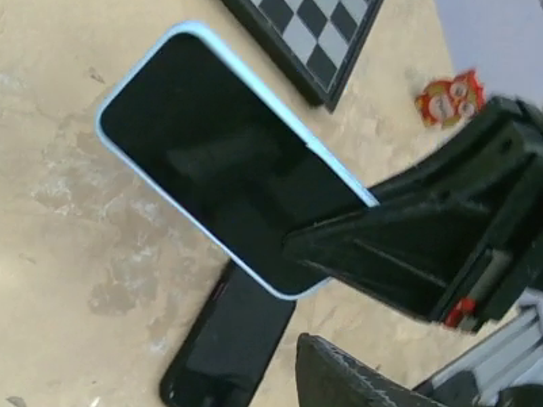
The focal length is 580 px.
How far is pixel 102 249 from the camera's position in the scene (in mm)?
394

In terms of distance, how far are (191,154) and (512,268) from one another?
153 mm

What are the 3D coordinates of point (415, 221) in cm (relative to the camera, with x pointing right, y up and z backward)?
(6.4, -0.9, -28.5)

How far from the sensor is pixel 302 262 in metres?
0.308

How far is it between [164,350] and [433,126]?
0.477 meters

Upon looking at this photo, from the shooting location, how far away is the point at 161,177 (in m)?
0.289

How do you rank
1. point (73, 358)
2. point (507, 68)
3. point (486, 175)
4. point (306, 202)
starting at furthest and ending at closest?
1. point (507, 68)
2. point (73, 358)
3. point (306, 202)
4. point (486, 175)

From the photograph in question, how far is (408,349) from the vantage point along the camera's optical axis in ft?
2.067

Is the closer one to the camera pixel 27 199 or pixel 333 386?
pixel 333 386

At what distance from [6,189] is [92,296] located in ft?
0.301

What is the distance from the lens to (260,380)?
1.513 feet

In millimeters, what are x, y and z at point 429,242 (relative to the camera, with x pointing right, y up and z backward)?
(72, -19, -289)

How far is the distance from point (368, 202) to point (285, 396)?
258mm

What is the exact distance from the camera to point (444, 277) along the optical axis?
296 mm

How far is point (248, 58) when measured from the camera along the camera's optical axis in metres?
0.541

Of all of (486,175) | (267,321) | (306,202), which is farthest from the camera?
(267,321)

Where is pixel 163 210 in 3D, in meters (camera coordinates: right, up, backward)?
(-0.083, -0.005, -0.439)

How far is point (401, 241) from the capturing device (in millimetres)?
291

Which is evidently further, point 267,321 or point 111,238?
point 267,321

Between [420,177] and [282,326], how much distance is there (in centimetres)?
22.9

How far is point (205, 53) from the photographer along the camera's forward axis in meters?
0.259

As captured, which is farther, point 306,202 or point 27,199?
point 27,199

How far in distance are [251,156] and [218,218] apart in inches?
1.52
